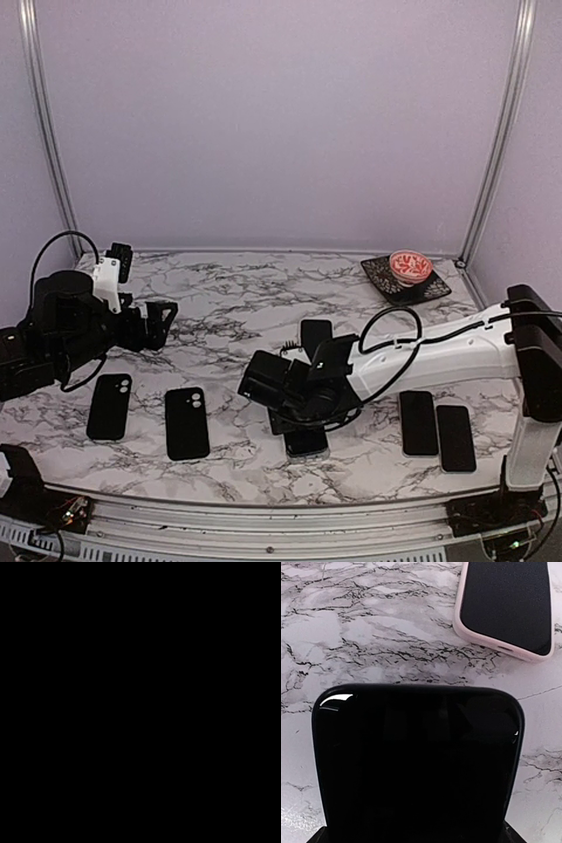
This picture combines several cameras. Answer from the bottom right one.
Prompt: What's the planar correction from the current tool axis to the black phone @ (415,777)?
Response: 0.0 inches to the right and 1.4 inches up.

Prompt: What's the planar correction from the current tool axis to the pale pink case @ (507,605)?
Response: 2.6 inches to the right and 3.9 inches up.

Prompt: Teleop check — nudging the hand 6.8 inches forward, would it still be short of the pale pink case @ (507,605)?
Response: Nope.

